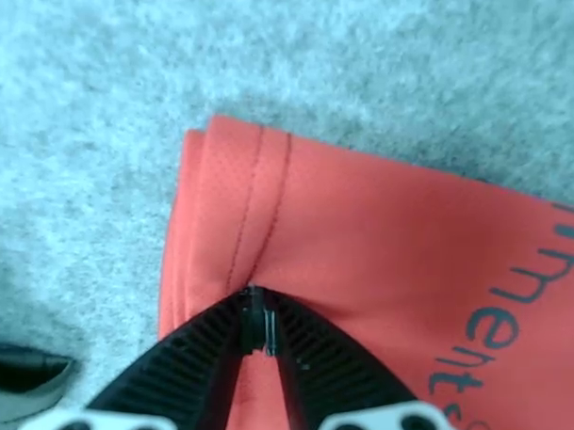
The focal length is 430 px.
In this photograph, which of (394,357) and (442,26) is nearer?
(442,26)

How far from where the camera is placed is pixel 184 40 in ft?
0.28

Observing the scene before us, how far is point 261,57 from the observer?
86 mm

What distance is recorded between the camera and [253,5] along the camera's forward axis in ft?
0.27

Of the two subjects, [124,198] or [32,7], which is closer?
[32,7]

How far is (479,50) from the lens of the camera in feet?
0.28

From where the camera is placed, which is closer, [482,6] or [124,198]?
[482,6]

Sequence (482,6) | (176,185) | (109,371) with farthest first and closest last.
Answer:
1. (109,371)
2. (176,185)
3. (482,6)

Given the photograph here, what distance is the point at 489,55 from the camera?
0.279 ft

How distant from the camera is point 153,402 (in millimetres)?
80

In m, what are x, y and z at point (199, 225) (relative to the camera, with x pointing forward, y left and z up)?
(0.099, 0.020, -0.002)

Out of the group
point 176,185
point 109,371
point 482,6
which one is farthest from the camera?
point 109,371

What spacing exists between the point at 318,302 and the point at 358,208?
0.03 metres

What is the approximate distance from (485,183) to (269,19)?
5.8cm

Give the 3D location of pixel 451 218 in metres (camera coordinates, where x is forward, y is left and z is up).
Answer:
(0.097, -0.037, -0.001)

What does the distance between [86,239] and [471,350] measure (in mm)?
105

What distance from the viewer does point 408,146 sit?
9.5 cm

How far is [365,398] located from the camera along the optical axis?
81mm

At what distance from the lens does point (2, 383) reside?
11.3 centimetres

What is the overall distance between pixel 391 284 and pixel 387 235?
0.01 m

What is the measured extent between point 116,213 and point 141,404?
1.81 inches

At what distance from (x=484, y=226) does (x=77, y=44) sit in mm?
95

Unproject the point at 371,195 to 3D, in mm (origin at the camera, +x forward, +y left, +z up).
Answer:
(95, -19, 4)
